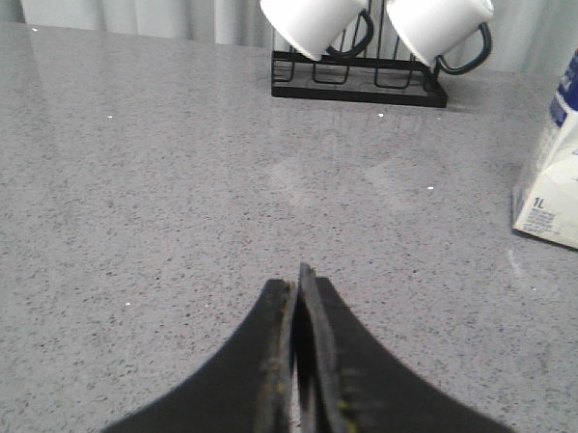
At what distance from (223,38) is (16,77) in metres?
0.29

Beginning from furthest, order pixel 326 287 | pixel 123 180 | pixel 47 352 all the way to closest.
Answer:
pixel 123 180 → pixel 47 352 → pixel 326 287

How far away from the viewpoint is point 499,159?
1.662 feet

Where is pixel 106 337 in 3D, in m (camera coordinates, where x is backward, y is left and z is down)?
(-0.291, 0.110, 0.072)

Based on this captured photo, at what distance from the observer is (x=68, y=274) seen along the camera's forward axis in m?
0.33

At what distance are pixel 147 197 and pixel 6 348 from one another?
16.0cm

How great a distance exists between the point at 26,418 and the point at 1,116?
35.9 centimetres

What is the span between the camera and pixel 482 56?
1.728ft

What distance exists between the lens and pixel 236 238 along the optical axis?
0.37 meters

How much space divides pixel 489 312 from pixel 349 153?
0.724 ft

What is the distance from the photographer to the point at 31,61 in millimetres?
615

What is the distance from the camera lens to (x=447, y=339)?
30.8cm

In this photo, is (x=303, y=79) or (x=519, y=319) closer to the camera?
(x=519, y=319)

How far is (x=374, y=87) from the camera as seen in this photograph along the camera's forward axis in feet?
2.07

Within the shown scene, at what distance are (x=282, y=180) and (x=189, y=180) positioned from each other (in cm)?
8.4

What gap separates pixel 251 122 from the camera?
52.6 cm

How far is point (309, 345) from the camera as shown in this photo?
0.326 ft

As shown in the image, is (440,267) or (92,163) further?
(92,163)

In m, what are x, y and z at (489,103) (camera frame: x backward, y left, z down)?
(-0.626, -0.268, -0.151)

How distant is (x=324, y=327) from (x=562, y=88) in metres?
0.35

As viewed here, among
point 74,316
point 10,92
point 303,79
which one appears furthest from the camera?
point 303,79

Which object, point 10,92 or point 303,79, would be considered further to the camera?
point 303,79

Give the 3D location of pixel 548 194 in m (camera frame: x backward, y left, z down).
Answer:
(-0.369, -0.203, -0.017)
